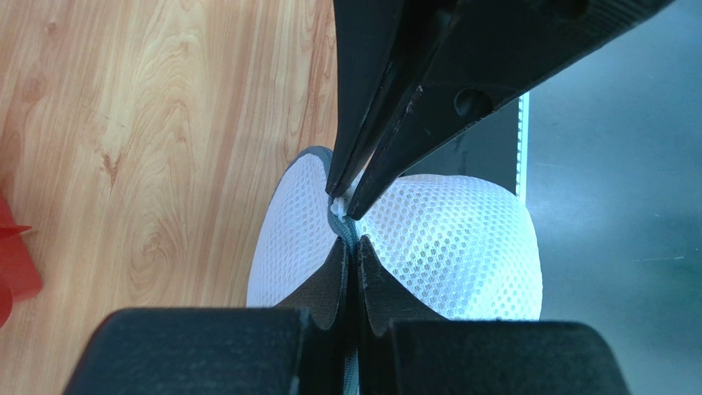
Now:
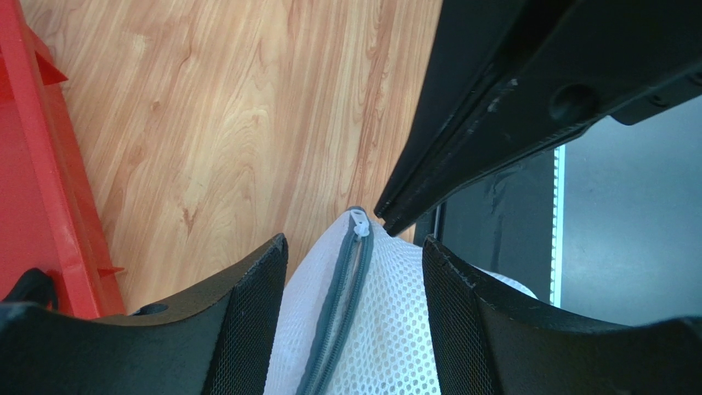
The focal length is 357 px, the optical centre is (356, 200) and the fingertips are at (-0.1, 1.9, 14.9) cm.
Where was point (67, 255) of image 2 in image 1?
out of view
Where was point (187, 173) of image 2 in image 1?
[103, 112]
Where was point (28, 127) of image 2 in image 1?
out of view
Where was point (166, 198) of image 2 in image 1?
[79, 142]
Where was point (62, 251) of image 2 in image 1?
out of view
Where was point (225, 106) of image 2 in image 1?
[144, 30]
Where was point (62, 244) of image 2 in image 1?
out of view
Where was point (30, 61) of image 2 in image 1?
out of view
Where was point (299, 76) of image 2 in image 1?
out of view
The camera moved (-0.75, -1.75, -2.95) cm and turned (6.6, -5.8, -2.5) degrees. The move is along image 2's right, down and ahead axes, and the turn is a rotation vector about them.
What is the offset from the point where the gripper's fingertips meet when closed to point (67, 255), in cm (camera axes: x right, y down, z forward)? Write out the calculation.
In image 1: out of view, so can't triangulate
Depth by eye ≈ 21.8 cm
Right of the camera ≈ -17.9 cm
Down from the camera ≈ 3.4 cm
From the fingertips = (right, down, depth) − fingertips = (-17.9, 3.4, 21.8) − (-0.1, 1.9, 14.9) = (-17.8, 1.5, 6.9) cm
If I closed now, would that point be between the fingertips? no
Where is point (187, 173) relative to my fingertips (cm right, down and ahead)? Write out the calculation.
In image 1: (103, 112)
Lens distortion: small
With the camera's turn undone = (103, 112) rotated by (-6.6, 5.8, 2.5) degrees = (161, 149)
Disparity in x = 161 − 187 = -26 px
Pixels from centre = 161 − 356 = -195 px
Depth = (focal length × move right − pixels from centre × move ahead) ÷ disparity = (357 × (-0.75) − (-195) × (-2.95)) ÷ (-26) = (-267.75 − 575.25) ÷ (-26) = -843 ÷ (-26) = 32.4 cm
Right of the camera = (x − centre x) × depth ÷ focal length = (187 − 356) × 32.4 ÷ 357 = -15.3 cm
Down from the camera = (y − centre y) × depth ÷ focal length = (173 − 200) × 32.4 ÷ 357 = -2.5 cm
From the fingertips = (right, down, depth) − fingertips = (-15.3, -2.5, 32.4) − (-0.1, 1.9, 14.9) = (-15.2, -4.4, 17.5) cm
If I closed now, would that point be between the fingertips? no
